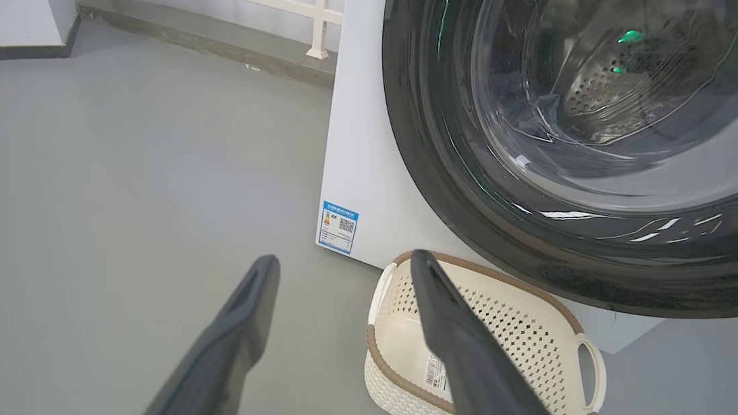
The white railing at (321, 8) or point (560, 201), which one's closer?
point (560, 201)

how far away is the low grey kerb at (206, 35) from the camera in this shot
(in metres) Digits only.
1.119

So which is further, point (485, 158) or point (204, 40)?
point (204, 40)

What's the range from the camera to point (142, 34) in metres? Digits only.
1.271

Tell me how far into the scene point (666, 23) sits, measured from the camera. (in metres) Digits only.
0.311

